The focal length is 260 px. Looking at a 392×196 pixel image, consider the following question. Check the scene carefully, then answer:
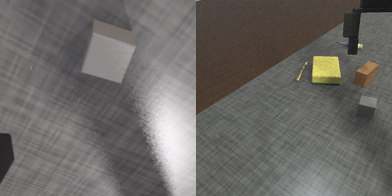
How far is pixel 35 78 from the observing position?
0.818 ft

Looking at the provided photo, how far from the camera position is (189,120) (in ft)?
0.896

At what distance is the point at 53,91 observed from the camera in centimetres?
25.7

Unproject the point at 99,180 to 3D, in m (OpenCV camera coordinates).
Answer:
(0.001, 0.104, 0.328)

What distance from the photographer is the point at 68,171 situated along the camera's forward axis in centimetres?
32.0

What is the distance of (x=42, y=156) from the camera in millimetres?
306

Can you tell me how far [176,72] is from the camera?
0.797 ft

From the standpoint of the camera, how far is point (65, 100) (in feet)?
0.860

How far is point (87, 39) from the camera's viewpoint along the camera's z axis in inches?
8.96

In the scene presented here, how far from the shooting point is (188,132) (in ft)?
0.928
